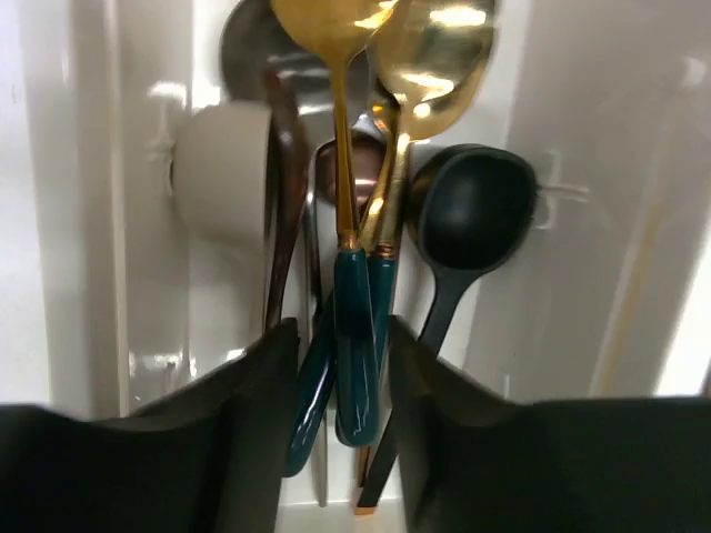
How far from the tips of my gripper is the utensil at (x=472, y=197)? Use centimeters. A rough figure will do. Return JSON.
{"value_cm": 6}
